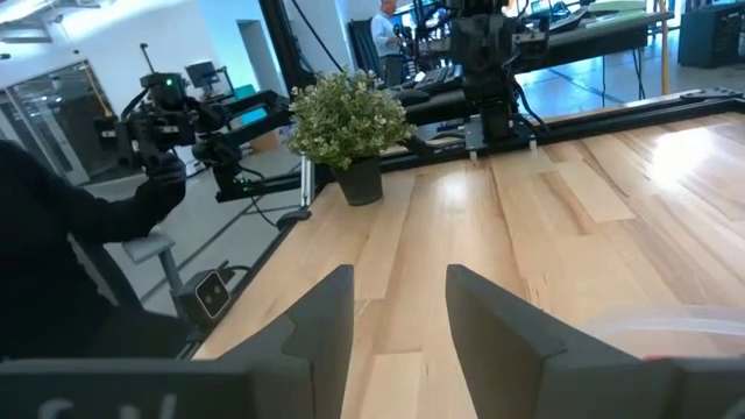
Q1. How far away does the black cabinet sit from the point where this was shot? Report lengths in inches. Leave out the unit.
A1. 149.7

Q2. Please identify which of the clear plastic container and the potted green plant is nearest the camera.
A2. clear plastic container

